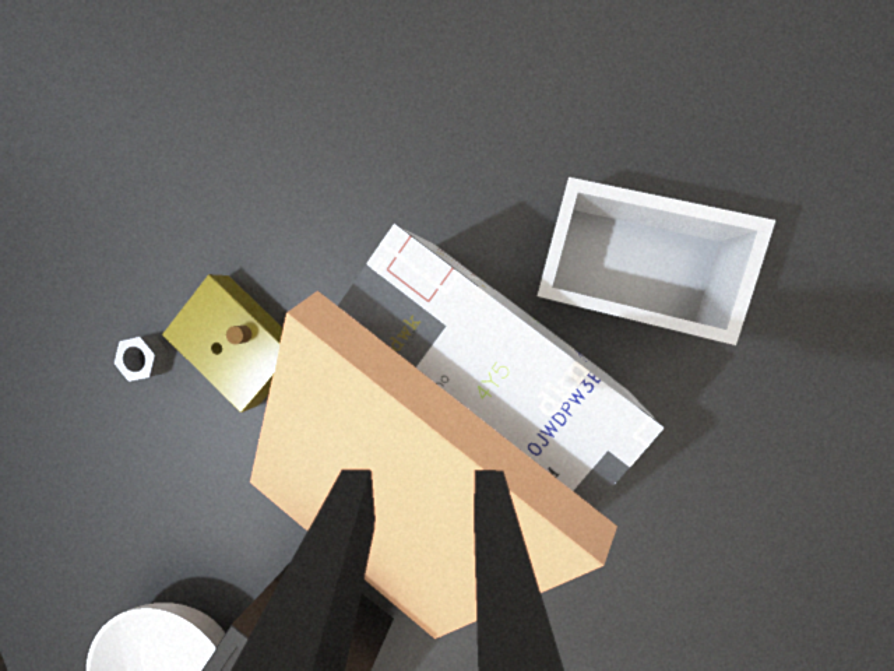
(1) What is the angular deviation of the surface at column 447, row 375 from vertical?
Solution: About 90°
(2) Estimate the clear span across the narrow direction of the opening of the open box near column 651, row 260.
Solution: About 0.044 m
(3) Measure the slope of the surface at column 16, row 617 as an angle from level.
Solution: About 0°
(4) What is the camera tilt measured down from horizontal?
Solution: About 79°
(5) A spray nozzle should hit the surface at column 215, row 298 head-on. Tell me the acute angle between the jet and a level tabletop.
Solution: About 90°
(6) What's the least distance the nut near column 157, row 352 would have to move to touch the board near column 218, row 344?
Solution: About 0.017 m
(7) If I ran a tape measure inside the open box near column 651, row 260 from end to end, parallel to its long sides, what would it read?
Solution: About 0.077 m
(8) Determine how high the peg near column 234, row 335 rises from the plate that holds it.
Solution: About 0.009 m
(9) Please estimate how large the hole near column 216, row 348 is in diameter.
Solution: About 0.008 m
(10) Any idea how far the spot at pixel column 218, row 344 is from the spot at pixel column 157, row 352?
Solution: About 0.046 m
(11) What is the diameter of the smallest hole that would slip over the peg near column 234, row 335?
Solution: About 0.011 m
